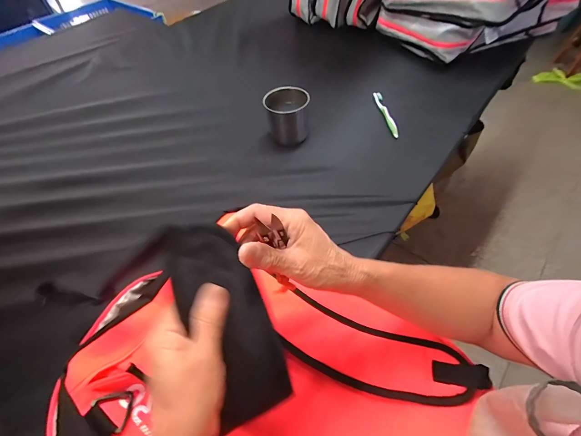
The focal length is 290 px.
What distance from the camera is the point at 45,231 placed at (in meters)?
0.59

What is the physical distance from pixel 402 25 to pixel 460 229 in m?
0.91

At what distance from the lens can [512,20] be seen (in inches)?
32.41

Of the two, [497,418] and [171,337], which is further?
[497,418]

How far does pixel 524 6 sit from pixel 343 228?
2.764ft

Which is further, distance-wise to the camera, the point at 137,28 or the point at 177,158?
the point at 137,28

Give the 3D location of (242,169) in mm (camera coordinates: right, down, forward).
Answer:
(-108, -108, 651)

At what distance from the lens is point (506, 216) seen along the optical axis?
1.44 meters

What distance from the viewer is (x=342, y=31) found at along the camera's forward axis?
1.08 meters

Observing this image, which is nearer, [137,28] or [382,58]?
[382,58]

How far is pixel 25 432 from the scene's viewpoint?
15.49 inches

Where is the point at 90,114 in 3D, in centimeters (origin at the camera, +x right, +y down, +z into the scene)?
(-59.8, -31.0, 87.2)

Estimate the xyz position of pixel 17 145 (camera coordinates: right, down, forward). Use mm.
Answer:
(-745, -197, 793)

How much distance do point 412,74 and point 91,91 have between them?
1116 millimetres

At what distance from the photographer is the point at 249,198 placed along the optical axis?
58.7 centimetres

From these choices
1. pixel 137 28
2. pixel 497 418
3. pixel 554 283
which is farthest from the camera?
pixel 137 28

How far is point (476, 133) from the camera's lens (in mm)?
1027

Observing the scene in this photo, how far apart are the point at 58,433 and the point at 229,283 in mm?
280

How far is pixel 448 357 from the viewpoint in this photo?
36.9 centimetres

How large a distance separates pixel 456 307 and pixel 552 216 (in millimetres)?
1652

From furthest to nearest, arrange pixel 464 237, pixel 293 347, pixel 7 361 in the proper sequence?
pixel 464 237 → pixel 7 361 → pixel 293 347

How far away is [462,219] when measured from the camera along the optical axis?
53.51 inches

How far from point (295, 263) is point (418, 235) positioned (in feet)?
4.10
